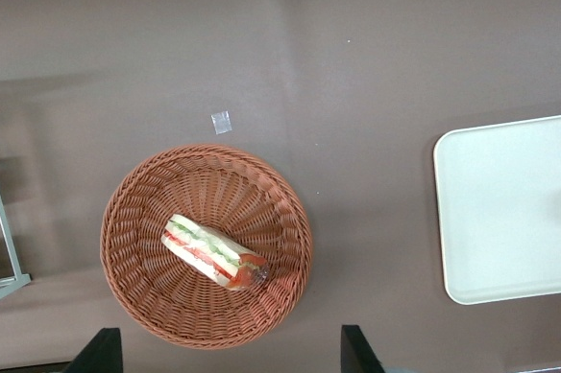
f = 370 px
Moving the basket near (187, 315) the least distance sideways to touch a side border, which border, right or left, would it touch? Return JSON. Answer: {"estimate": "left"}
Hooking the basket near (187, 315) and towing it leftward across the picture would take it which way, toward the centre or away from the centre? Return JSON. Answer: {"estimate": "away from the centre"}
